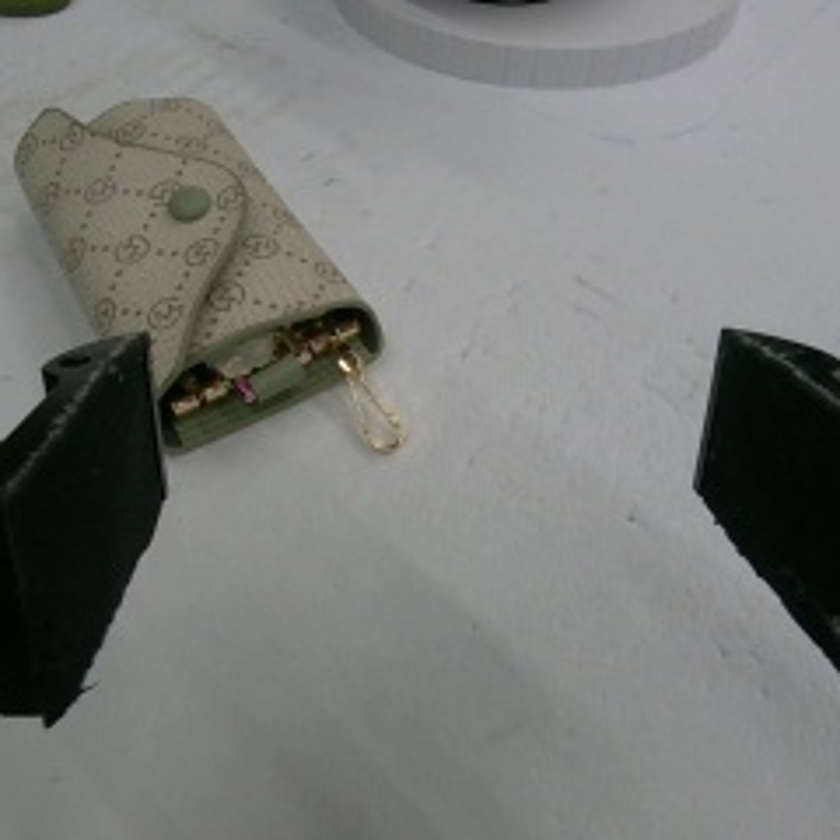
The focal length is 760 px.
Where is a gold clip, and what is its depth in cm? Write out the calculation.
Location: (390, 442)
Edge pixels: (336, 361), (395, 448)
Span in pixels = √((395 - 336)² + (448 - 361)²) = 105 px
Actual span ≈ 2.7 cm
Distance = focal length × actual span / span in pixels = 760 × 2.7 / 105 = 19.5 cm
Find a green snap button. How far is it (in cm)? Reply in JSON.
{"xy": [187, 201], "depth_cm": 17.9}
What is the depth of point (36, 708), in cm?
7.6
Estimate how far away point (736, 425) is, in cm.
10.1
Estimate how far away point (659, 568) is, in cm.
16.1
